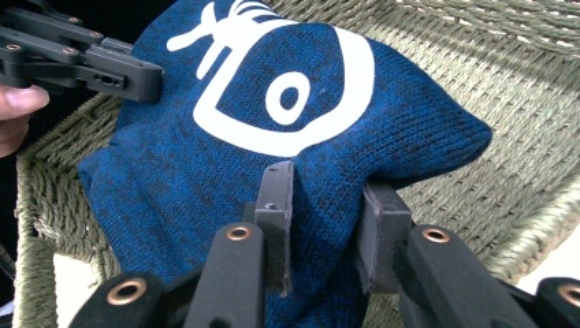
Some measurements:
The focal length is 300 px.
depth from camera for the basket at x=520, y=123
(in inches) About 8.6 inches
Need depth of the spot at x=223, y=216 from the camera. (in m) About 0.127 metres
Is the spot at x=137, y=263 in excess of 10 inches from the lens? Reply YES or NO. NO
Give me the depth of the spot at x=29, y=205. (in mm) About 189 millimetres
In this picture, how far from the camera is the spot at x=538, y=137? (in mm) About 208 millimetres
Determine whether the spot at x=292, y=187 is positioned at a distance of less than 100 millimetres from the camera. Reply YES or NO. YES
